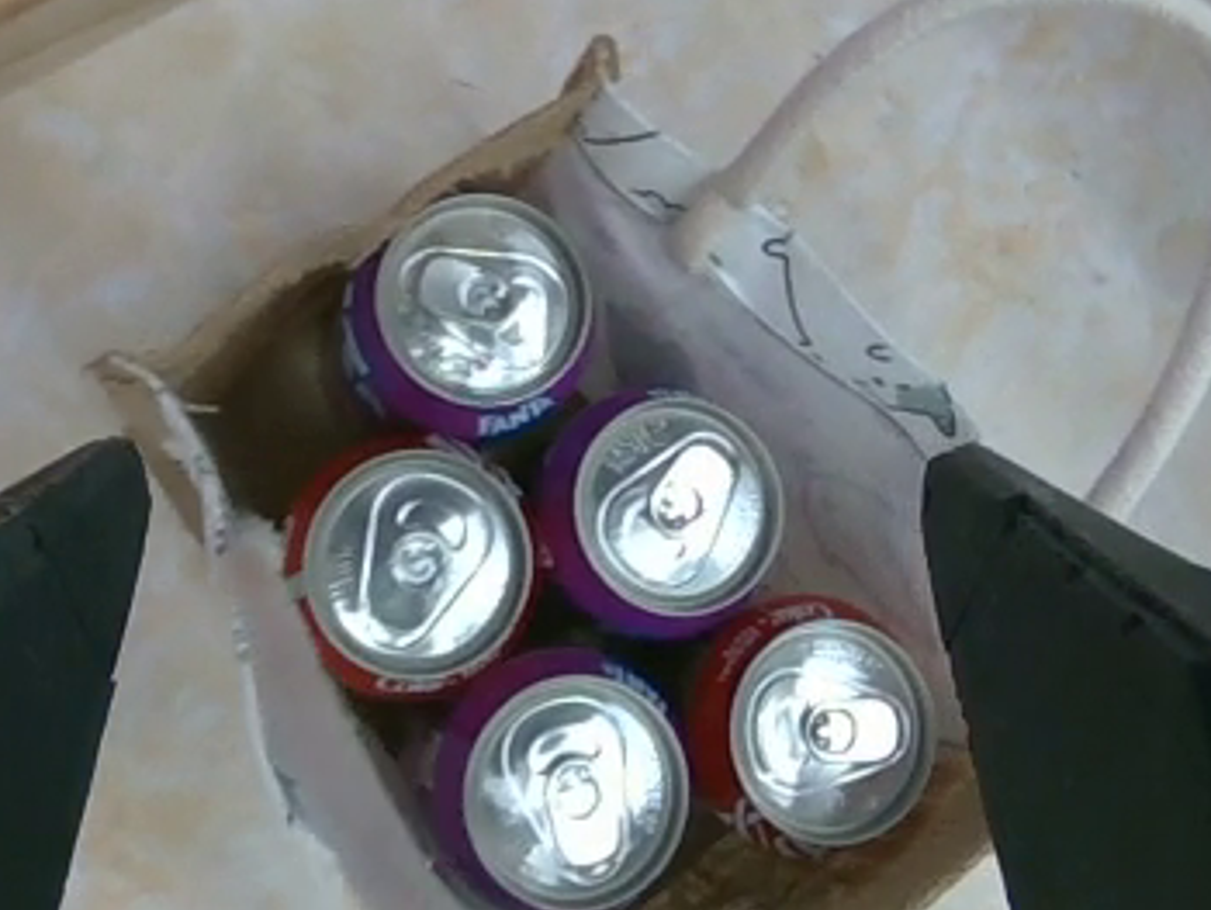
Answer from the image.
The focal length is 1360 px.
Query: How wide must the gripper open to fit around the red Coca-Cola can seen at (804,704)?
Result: around 62mm
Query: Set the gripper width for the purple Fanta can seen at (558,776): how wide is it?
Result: around 62mm
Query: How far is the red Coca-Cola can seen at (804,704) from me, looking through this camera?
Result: around 331mm
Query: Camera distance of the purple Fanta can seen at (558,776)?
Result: around 317mm
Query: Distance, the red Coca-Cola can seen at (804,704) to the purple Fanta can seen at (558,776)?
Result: around 63mm
